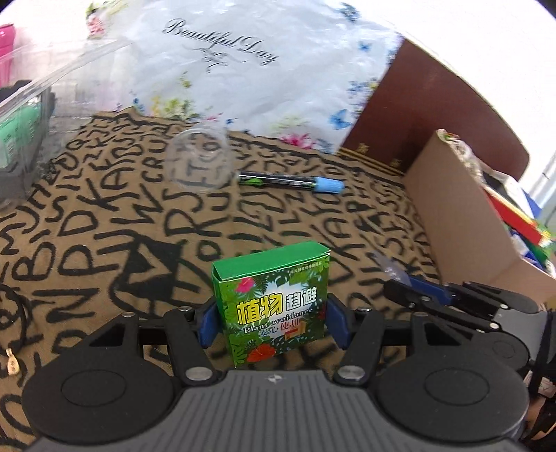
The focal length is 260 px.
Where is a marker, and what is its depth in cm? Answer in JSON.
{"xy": [246, 178], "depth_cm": 26.5}
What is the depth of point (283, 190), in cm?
29.0
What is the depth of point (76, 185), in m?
0.196
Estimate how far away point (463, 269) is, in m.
0.245
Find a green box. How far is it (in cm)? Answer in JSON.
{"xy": [271, 295], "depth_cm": 11.9}
